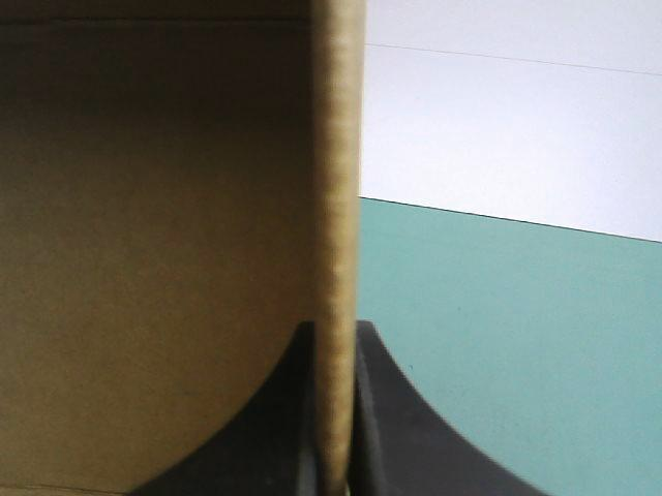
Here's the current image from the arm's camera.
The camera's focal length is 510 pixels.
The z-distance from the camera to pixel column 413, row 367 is 52 cm.
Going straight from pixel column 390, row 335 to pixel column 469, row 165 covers 25 cm.
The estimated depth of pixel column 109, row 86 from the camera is 17 cm.
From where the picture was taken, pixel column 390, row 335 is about 54 cm away.
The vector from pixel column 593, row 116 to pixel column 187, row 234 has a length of 59 cm.
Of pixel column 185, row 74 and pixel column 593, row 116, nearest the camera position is pixel column 185, row 74.
